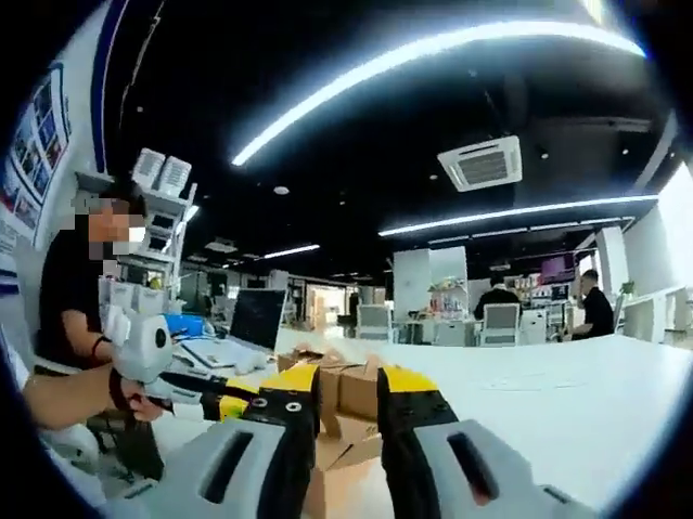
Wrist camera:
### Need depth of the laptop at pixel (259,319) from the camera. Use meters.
0.82 m.

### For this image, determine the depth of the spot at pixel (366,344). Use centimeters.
125 cm.

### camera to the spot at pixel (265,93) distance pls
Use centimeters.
165 cm.

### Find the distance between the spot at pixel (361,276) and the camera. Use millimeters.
5498 mm.

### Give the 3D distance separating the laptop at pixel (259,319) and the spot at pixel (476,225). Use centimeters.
478 cm.

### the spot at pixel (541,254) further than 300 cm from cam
Yes.

